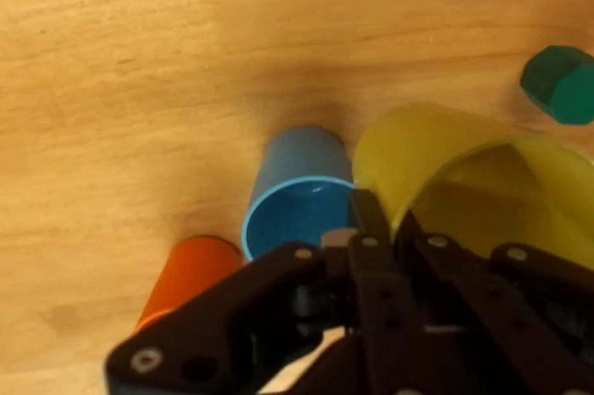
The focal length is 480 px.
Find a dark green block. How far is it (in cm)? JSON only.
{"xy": [571, 85], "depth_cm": 26.0}
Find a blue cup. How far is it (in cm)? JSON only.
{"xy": [292, 203], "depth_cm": 31.7}
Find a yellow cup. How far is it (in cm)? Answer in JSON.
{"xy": [493, 185], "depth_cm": 19.4}
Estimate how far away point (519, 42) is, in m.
0.285
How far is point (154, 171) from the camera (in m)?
0.321
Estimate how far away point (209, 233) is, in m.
0.350
